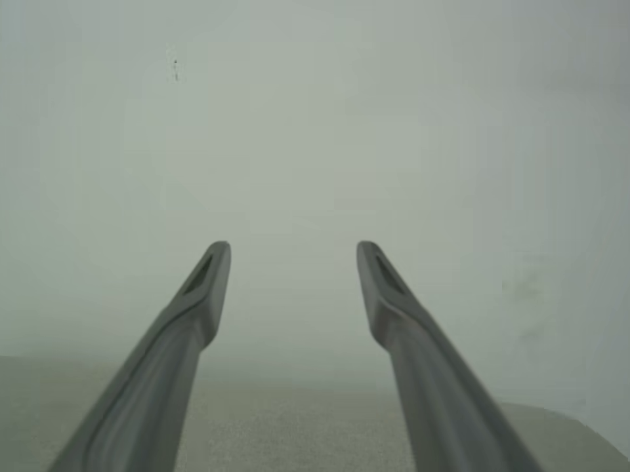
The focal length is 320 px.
Input: What's the range from the camera to the spot at (x=391, y=214)? (in cm)
Output: 60.9
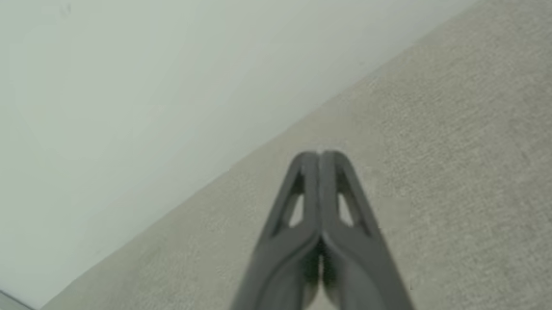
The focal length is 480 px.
Input: What's the range from the camera to the spot at (x=65, y=156)? (in cm)
Output: 83.8
